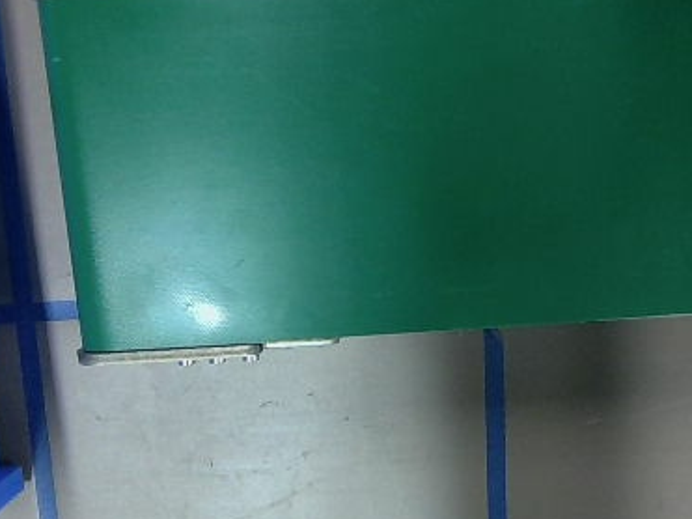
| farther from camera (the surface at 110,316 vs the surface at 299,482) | surface at 299,482 |
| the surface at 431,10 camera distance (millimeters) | 358 |
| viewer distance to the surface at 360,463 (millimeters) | 452 |
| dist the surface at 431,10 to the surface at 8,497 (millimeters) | 314 |
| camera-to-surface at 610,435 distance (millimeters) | 442 |
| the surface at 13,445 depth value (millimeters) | 461 |
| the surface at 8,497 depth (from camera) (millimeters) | 442 |
